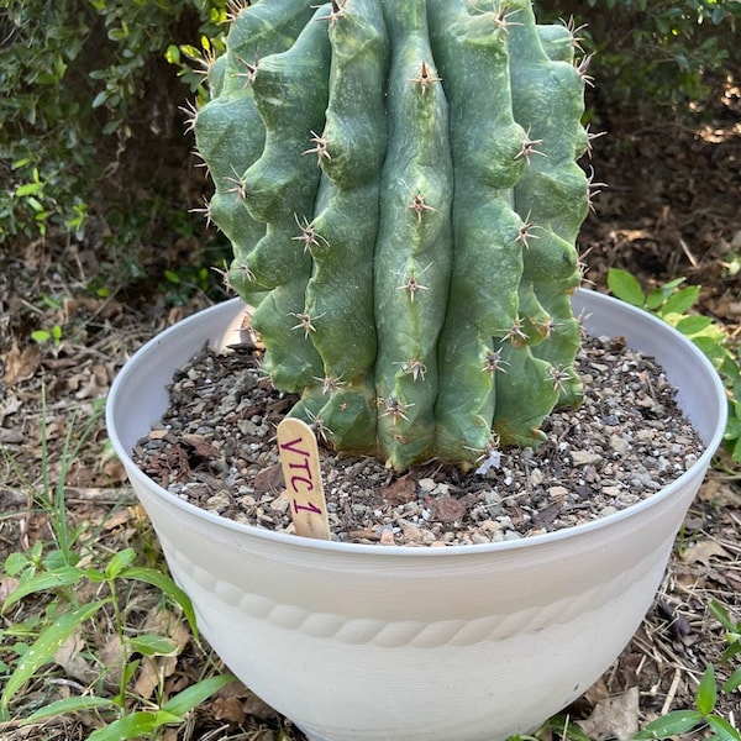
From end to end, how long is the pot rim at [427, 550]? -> 28.4 cm
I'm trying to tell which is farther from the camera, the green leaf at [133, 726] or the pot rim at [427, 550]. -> the green leaf
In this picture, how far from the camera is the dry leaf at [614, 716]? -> 76.1 cm
